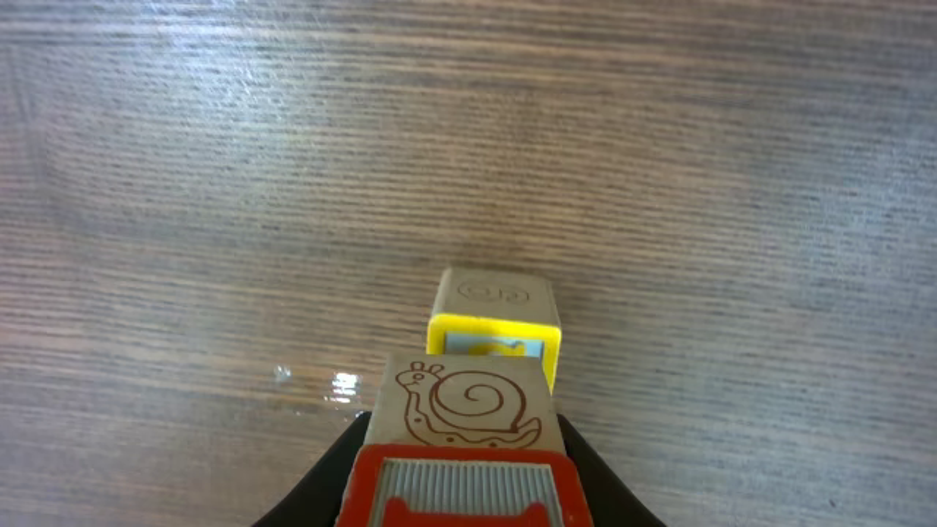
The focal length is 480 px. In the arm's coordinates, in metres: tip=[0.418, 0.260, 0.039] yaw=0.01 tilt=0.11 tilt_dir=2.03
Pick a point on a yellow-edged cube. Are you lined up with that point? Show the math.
Yellow-edged cube: pixel (495, 316)
Spot straight below the gripper: (472, 323)
Offset right in the image ~ 0.006 m
Offset up in the image ~ 0.015 m
Image right, in the arm's axes = (cos(yaw), sin(yaw)) = (cos(0.01), sin(0.01)) = (1.000, 0.010)
Image up, in the arm's axes = (-sin(yaw), cos(yaw)) = (-0.010, 1.000)
Move = offset right * image right + offset up * image up = 0.006 * (1.000, 0.010) + 0.015 * (-0.010, 1.000) = (0.006, 0.015) m
Target = tip + move = (0.418, 0.260) + (0.006, 0.015) = (0.424, 0.275) m
Length of the move = sqrt(0.006**2 + 0.015**2) = 0.016 m
Lined up (within 0.02 m)? 0.016 < 0.02, so yes
